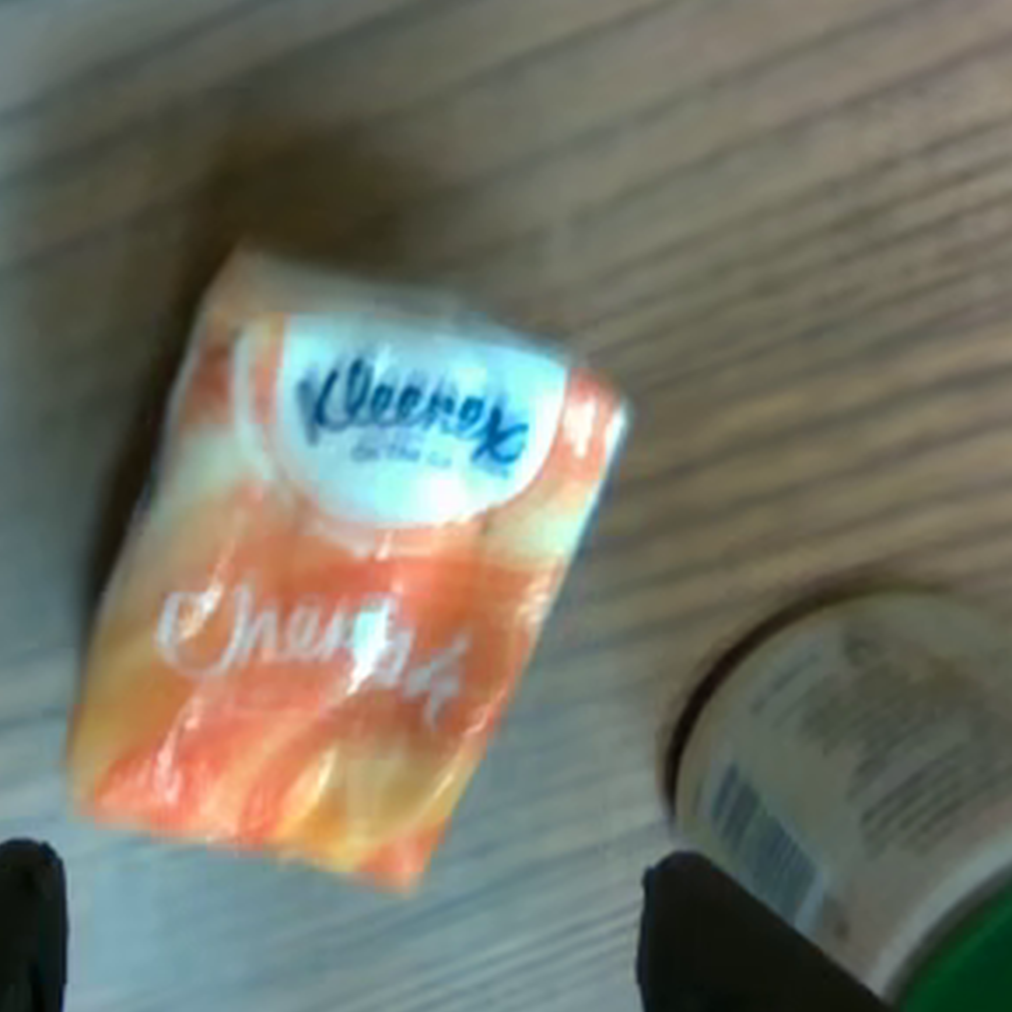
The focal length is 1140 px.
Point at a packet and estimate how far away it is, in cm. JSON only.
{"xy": [393, 439], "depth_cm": 12.8}
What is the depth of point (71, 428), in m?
0.16
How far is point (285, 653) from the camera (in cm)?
13.7
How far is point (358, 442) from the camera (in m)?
0.13
